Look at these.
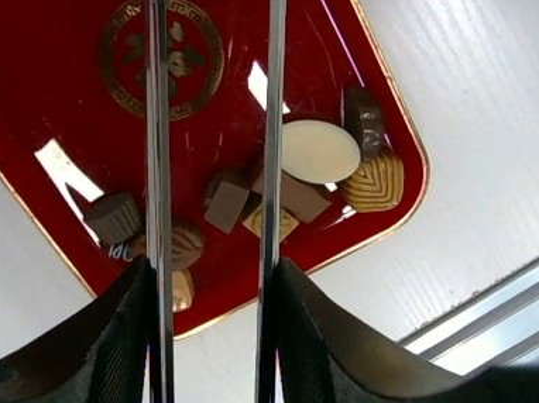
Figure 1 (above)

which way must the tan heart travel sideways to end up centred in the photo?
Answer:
left
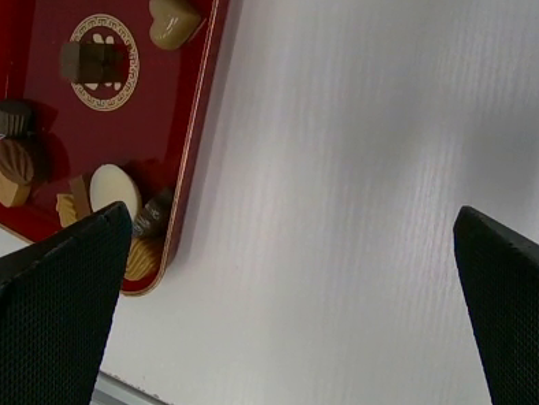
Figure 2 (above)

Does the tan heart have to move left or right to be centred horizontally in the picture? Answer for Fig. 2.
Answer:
right
